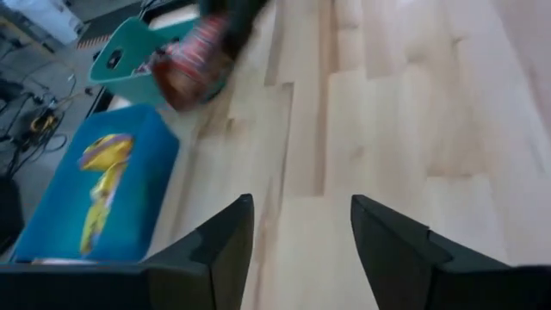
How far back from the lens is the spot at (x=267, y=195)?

11 in

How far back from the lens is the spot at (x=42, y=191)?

79 in

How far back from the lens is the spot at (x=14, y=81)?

114 in

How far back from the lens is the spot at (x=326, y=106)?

12 in

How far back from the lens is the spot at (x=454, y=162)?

9 in

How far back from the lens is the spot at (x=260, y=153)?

12 in

